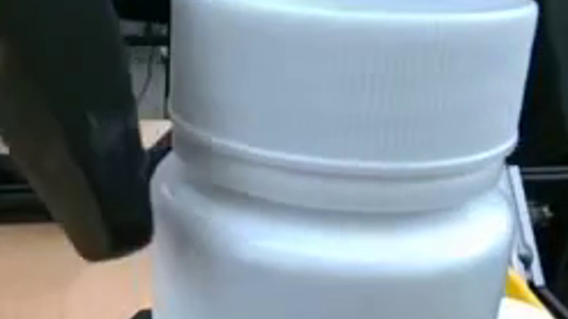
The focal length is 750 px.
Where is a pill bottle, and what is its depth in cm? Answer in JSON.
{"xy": [332, 285], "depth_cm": 6.6}
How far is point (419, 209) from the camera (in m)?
0.066
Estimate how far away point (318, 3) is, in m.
0.062
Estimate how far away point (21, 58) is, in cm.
6.1
